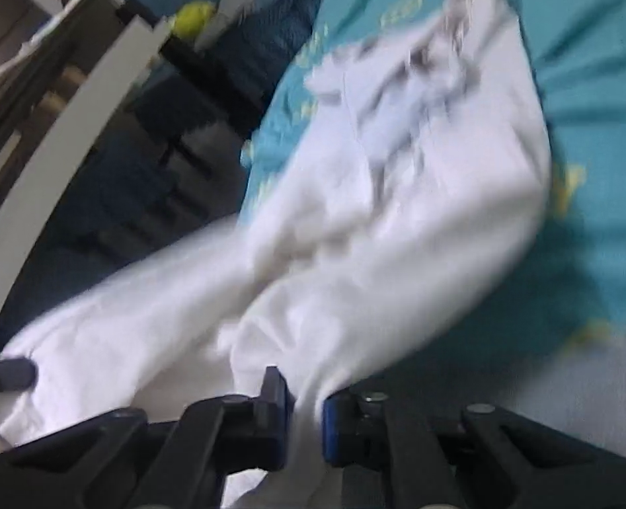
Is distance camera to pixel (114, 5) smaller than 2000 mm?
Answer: Yes.
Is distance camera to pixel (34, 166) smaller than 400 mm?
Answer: No.
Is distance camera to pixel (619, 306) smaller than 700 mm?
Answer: Yes.
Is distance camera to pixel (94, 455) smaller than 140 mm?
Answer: Yes.
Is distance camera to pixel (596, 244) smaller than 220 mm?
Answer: No.
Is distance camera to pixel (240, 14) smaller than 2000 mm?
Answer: Yes.
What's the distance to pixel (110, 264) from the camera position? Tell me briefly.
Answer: I'd estimate 1366 mm.
